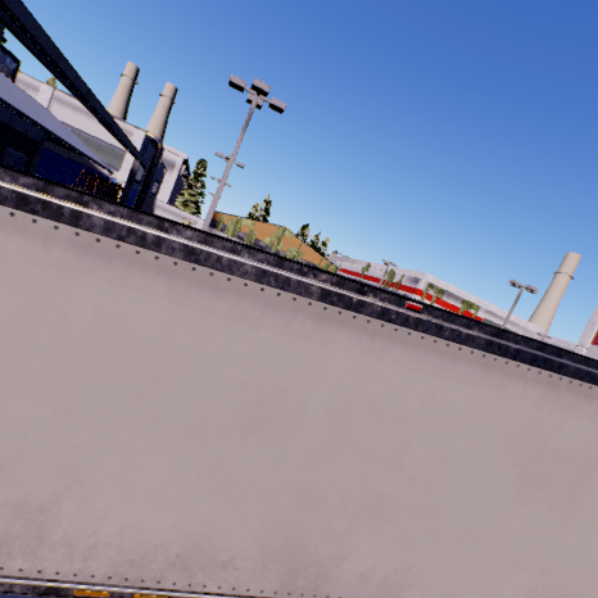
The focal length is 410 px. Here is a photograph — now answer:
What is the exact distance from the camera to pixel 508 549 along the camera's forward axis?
3.81 metres

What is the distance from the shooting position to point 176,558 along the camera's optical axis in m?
3.04

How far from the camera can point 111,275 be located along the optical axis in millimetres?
2625

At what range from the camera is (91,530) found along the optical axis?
112 inches

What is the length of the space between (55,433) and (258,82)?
16.3 meters

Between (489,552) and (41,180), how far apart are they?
4.73 meters

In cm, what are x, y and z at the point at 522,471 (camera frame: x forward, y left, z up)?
(368, -204, -159)

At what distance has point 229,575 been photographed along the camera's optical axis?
3164mm

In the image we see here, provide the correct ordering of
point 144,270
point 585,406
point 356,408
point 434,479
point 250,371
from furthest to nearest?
point 585,406 > point 434,479 > point 356,408 > point 250,371 > point 144,270

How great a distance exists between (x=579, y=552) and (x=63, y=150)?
145 feet

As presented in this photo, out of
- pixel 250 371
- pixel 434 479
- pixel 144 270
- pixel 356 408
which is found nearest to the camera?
pixel 144 270

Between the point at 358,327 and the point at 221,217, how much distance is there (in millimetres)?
68964

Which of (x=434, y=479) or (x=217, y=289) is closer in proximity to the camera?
(x=217, y=289)

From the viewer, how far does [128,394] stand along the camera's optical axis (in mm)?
2765

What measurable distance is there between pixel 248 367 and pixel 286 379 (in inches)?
12.0

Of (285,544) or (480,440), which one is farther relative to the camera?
(480,440)

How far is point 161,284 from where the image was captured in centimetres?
271

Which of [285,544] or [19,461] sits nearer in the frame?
[19,461]

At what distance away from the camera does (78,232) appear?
255 cm

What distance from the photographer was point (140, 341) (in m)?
2.73

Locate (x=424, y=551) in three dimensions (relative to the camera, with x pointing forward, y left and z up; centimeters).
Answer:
(358, -113, -228)

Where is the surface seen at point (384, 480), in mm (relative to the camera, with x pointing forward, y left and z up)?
(3354, -712, -1527)

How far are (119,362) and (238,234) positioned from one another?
6940cm
